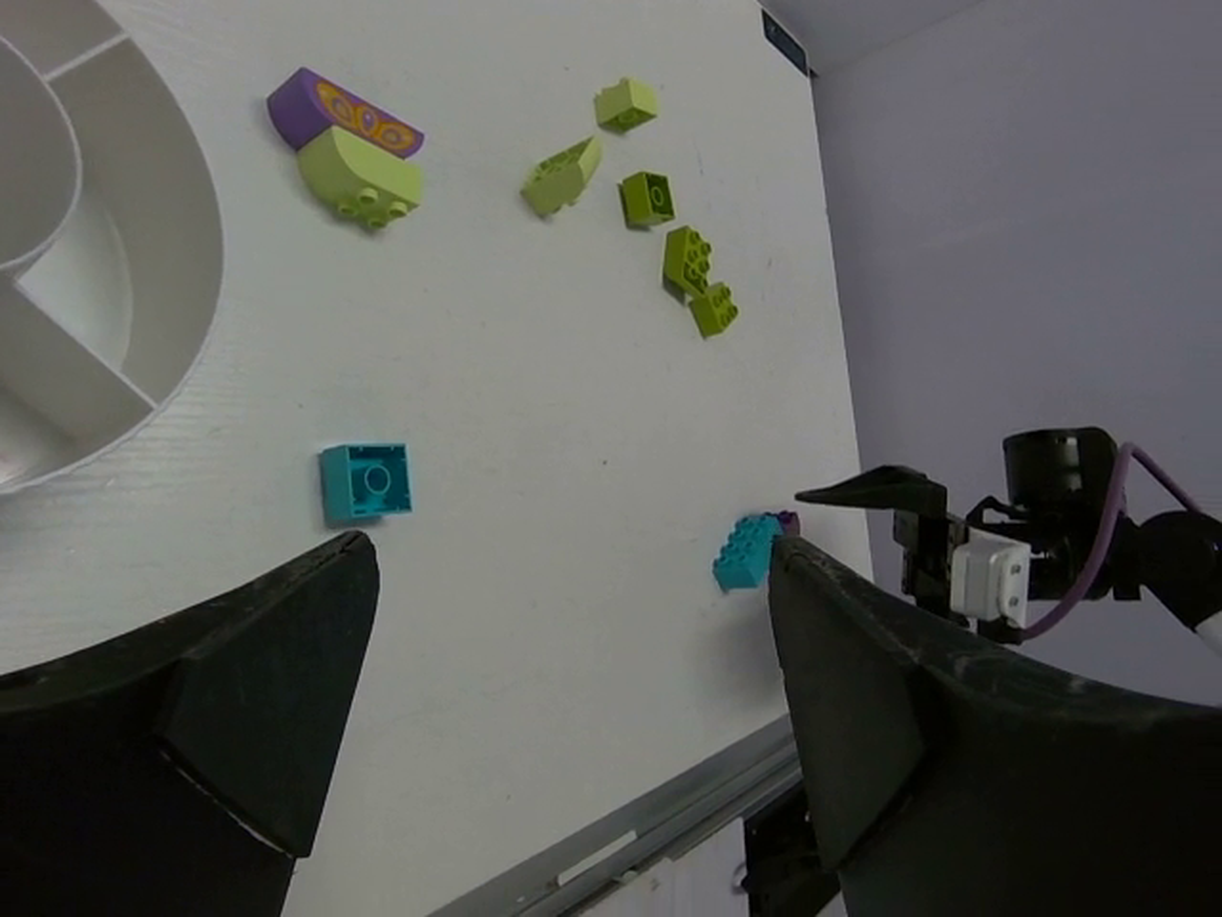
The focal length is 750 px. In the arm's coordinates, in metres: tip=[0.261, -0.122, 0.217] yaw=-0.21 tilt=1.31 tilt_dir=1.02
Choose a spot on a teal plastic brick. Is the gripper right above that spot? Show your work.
Teal plastic brick: pixel (367, 482)
Going straight down, the gripper lands at: (151, 597)
Gap right in the image ≈ 0.080 m
Gap up in the image ≈ 0.057 m
Image right, in the arm's axes = (cos(yaw), sin(yaw)) = (cos(-0.21), sin(-0.21)) = (0.978, -0.208)
Image up, in the arm's axes = (-sin(yaw), cos(yaw)) = (0.208, 0.978)
Move = gap right × image right + gap up × image up = 0.080 × (0.978, -0.208) + 0.057 × (0.208, 0.978) = (0.090, 0.039) m
Target = tip + move = (0.261, -0.122) + (0.090, 0.039) = (0.351, -0.083) m
Length of the move = √(0.090² + 0.039²) = 0.098 m
Lined up (within 0.02 m)? 0.098 ≥ 0.02, so no
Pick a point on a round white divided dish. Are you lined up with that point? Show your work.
Round white divided dish: pixel (107, 277)
Going straight down, the gripper lands at: (151, 597)
Gap right in the image ≈ -0.044 m
Gap up in the image ≈ 0.099 m
Image right, in the arm's axes = (cos(yaw), sin(yaw)) = (cos(-0.21), sin(-0.21)) = (0.978, -0.208)
Image up, in the arm's axes = (-sin(yaw), cos(yaw)) = (0.208, 0.978)
Move = gap right × image right + gap up × image up = -0.044 × (0.978, -0.208) + 0.099 × (0.208, 0.978) = (-0.022, 0.106) m
Target = tip + move = (0.261, -0.122) + (-0.022, 0.106) = (0.239, -0.016) m
Length of the move = √((-0.022)² + 0.106²) = 0.108 m
Lined up (within 0.02 m)? 0.108 ≥ 0.02, so no
